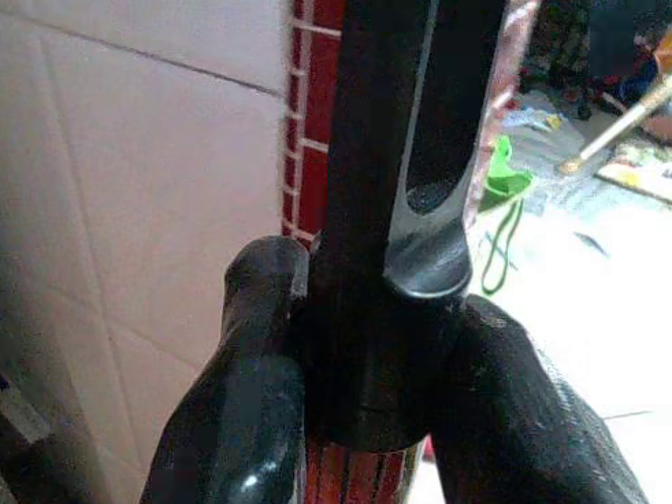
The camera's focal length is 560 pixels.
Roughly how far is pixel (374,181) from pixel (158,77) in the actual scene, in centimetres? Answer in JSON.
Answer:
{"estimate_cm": 24.8}
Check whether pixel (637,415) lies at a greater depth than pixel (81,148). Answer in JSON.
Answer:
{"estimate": true}
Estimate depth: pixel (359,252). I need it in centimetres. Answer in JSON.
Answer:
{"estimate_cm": 6.6}
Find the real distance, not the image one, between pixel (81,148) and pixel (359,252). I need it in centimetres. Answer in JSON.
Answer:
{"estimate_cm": 32.5}
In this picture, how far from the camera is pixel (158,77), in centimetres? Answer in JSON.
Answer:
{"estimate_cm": 27.8}
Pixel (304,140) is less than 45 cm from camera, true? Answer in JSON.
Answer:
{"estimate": true}
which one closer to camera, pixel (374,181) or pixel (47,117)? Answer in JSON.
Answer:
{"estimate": "pixel (374,181)"}
